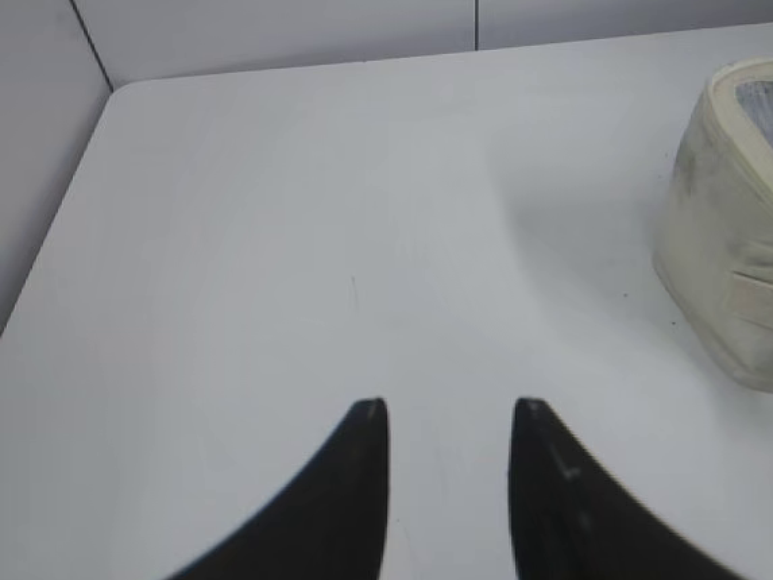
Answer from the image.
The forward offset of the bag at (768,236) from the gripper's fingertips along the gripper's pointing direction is 0.215 meters.
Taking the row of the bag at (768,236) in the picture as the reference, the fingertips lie below it.
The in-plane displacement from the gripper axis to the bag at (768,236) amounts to 0.162 meters to the right and 0.028 meters down.
